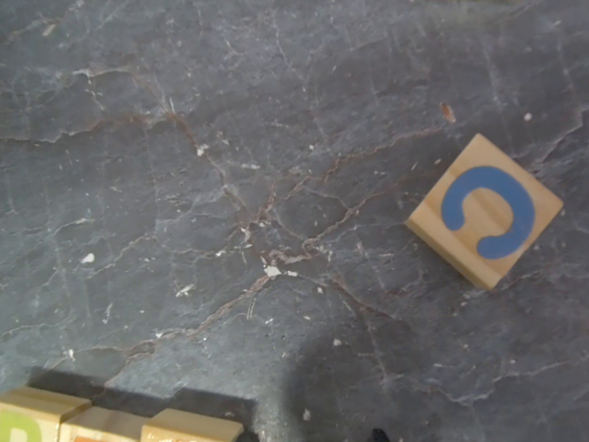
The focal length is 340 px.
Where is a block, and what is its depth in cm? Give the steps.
Location: (488, 207)
Edges: (441, 177), (525, 249)
Size in the image = √((525 − 441)² + (249 − 177)²) = 111 px
True size ≈ 3.0 cm
Depth = focal length × true size / size in the image = 340 × 3.0 / 111 = 9.2 cm
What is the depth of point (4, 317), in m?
0.134
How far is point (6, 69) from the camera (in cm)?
13.5
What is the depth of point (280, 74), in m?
0.119
